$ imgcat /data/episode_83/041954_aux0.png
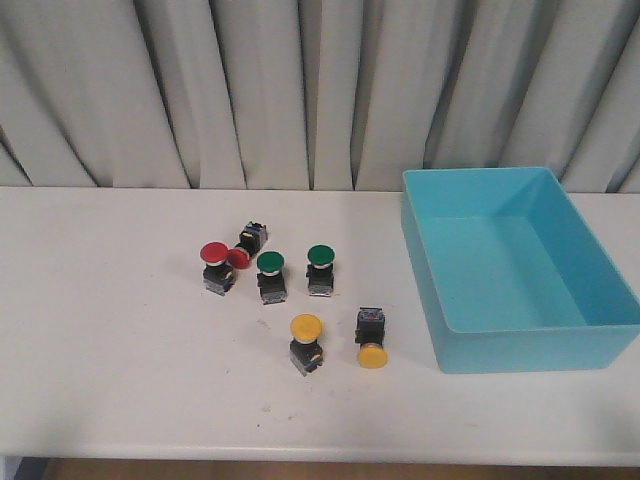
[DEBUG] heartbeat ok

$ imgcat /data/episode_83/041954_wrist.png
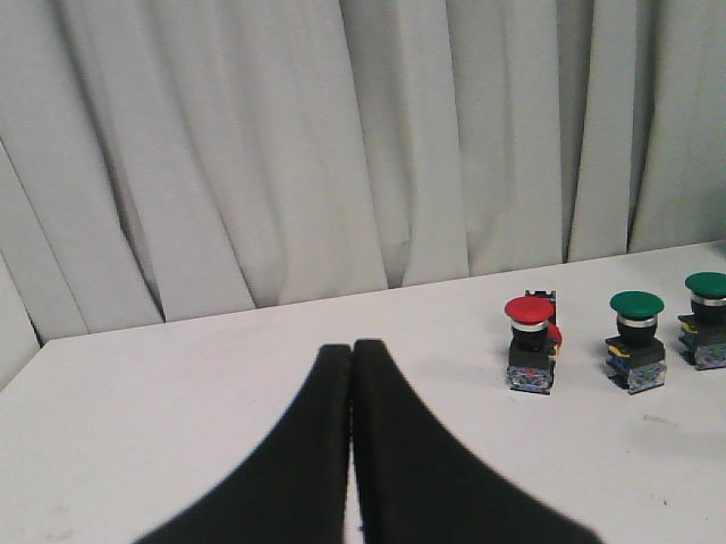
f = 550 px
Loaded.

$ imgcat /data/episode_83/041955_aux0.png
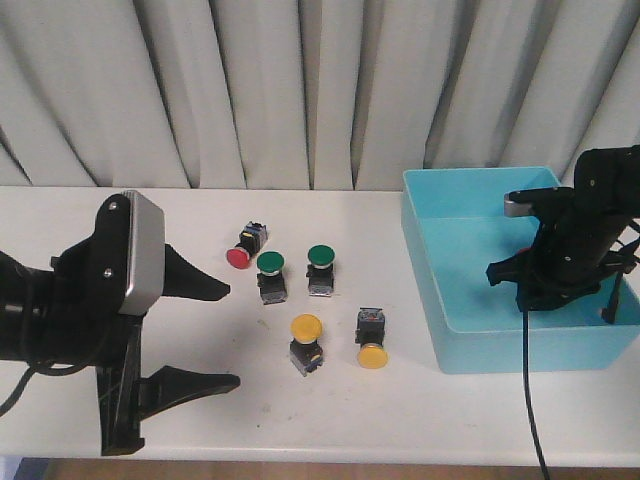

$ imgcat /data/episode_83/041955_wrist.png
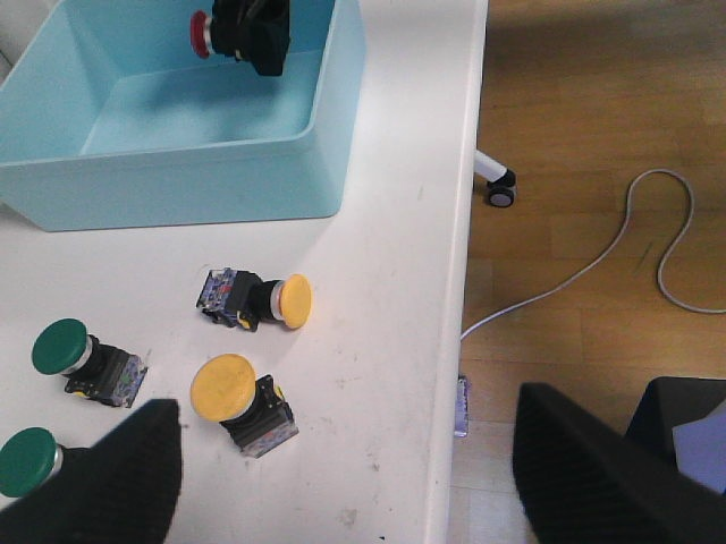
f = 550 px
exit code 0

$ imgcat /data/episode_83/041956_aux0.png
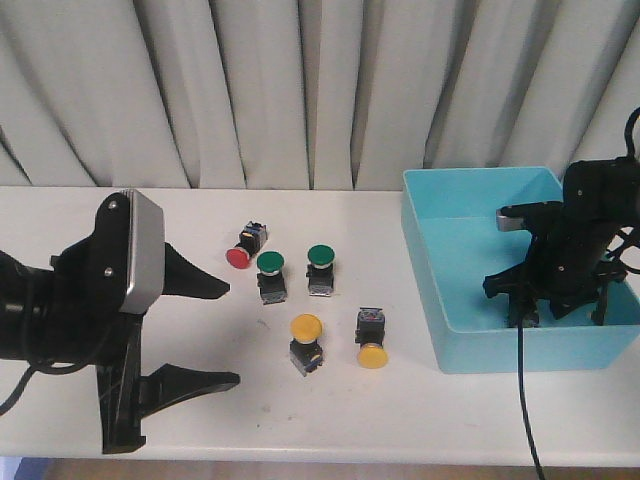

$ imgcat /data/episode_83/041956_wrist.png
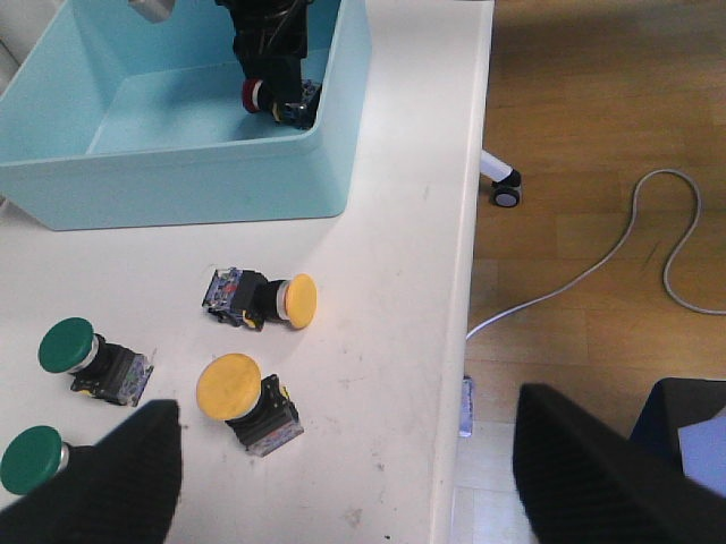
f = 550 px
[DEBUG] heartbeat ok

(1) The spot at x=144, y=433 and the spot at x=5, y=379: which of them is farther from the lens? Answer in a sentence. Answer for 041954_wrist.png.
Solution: Between the spot at x=144, y=433 and the spot at x=5, y=379, the one lying at greater depth is the spot at x=5, y=379.
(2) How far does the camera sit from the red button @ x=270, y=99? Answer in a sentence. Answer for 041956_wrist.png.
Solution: From the lens, the red button @ x=270, y=99 is about 49.1 cm away.
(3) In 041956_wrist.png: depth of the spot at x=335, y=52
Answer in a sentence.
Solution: Looking through the camera, the spot at x=335, y=52 is about 38.0 cm away.
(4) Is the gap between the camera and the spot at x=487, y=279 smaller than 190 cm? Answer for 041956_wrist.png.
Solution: yes
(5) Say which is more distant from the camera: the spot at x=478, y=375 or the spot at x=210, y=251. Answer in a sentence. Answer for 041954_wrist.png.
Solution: Looking at the spot at x=478, y=375 and the spot at x=210, y=251, the one further back is the spot at x=210, y=251.
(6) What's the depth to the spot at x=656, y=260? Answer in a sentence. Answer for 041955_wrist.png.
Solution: The depth of the spot at x=656, y=260 is 114.6 cm.
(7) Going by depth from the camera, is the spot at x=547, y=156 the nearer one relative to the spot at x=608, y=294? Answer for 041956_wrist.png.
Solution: no
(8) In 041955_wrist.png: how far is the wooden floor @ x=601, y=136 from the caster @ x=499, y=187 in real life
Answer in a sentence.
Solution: The straight-line distance between the caster @ x=499, y=187 and the wooden floor @ x=601, y=136 is 30.7 cm.
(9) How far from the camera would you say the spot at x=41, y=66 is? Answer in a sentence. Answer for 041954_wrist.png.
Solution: The estimated depth of the spot at x=41, y=66 from the camera is 55.2 cm.
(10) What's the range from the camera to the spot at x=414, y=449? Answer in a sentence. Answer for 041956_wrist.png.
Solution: In camera coordinates, the spot at x=414, y=449 has a depth of 33.6 cm.
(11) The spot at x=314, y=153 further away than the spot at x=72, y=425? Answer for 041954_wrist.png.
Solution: yes
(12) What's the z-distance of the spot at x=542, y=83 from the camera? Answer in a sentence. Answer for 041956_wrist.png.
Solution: The depth at the spot at x=542, y=83 is 150.2 cm.
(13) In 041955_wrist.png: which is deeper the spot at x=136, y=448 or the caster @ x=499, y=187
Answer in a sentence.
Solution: Given the spot at x=136, y=448 and the caster @ x=499, y=187, the farther one from the lens is the caster @ x=499, y=187.
